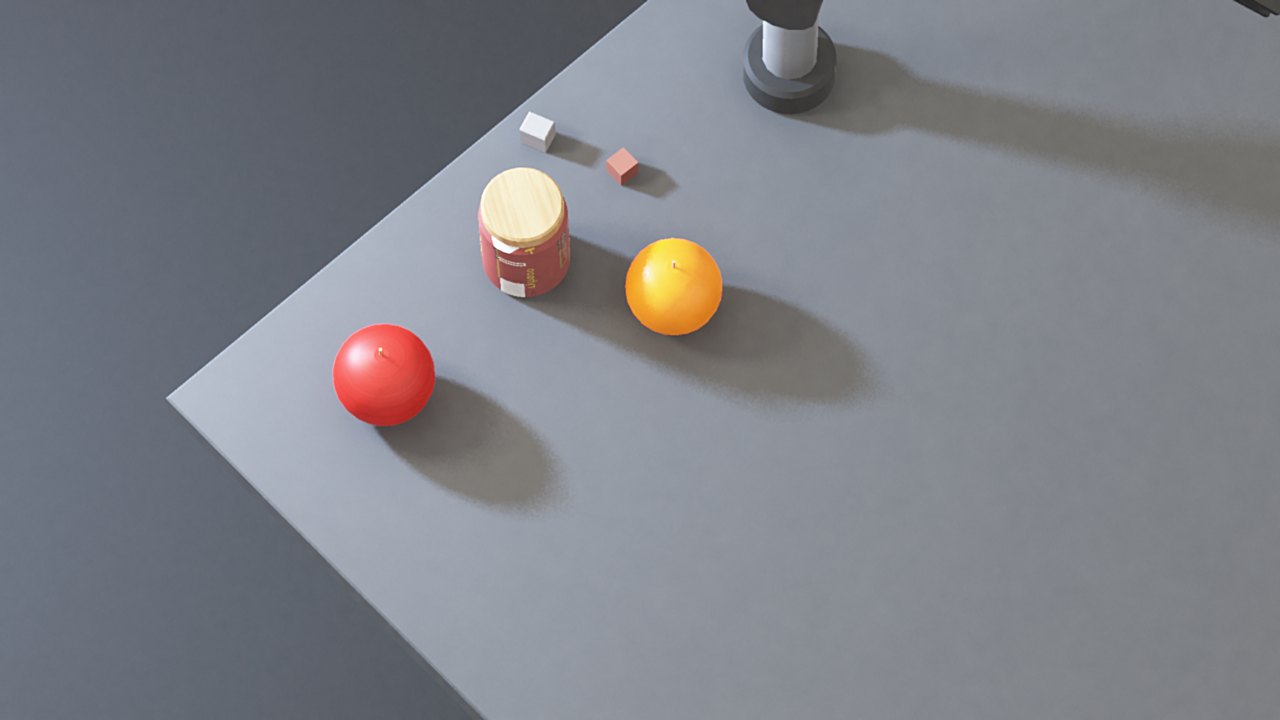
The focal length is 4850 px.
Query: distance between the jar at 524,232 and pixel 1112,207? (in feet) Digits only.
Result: 1.6
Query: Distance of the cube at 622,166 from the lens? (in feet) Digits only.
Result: 13.1
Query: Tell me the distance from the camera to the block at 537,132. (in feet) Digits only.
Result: 13.1
